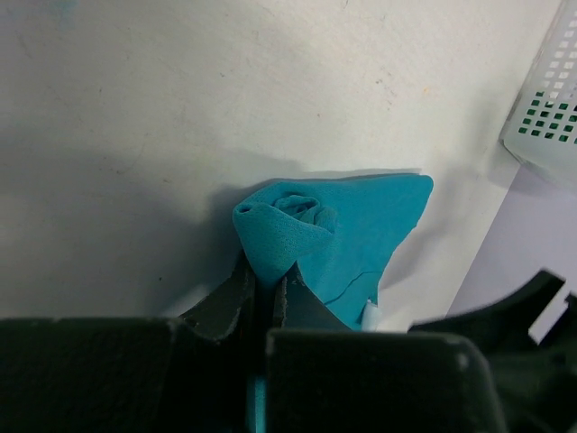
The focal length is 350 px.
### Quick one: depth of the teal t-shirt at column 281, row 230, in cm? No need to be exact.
13 cm

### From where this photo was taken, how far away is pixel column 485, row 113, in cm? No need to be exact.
34 cm

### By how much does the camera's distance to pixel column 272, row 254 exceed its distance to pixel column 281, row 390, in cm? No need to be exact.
10 cm

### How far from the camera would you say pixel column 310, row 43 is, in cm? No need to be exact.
14 cm

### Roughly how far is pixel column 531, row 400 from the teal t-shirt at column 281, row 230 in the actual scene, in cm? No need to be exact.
20 cm

